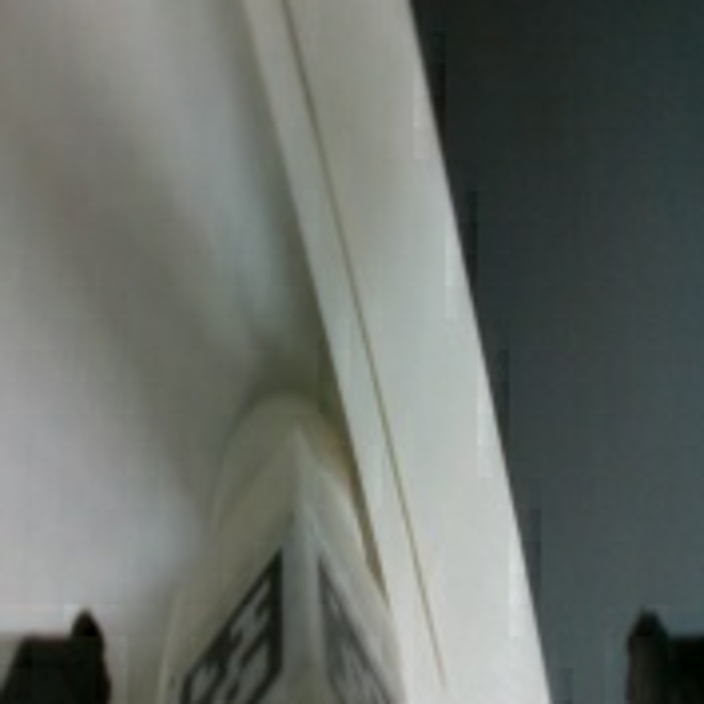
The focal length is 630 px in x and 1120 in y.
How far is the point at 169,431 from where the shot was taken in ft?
0.48

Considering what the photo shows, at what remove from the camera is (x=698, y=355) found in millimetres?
164

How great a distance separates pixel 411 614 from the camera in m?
0.13

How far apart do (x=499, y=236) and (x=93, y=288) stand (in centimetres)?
9.5

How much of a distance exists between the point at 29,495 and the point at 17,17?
0.06 m

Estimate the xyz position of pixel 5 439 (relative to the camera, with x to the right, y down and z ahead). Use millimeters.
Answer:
(-80, 11, 142)

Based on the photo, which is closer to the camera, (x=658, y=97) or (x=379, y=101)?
(x=379, y=101)

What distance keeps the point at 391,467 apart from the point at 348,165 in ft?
0.12

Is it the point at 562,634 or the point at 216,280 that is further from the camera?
the point at 562,634

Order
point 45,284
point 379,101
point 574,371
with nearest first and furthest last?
1. point 379,101
2. point 45,284
3. point 574,371

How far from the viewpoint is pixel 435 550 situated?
5.16 inches

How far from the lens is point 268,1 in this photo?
111mm

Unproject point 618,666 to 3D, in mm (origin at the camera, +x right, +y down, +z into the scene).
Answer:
(72, 48, 174)

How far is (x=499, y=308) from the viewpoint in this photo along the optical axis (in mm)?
155

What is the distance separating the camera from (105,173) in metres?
0.14

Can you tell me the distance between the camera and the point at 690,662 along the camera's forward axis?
0.249 feet

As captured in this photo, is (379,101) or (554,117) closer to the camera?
(379,101)

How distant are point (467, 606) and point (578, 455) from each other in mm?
47

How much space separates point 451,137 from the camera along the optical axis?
14.8 centimetres

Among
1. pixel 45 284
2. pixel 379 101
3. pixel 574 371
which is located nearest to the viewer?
pixel 379 101

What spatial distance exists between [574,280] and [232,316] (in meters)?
0.08

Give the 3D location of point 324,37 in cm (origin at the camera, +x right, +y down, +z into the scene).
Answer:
(-0.5, -3.2, 11.3)

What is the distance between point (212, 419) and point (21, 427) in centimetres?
4.3
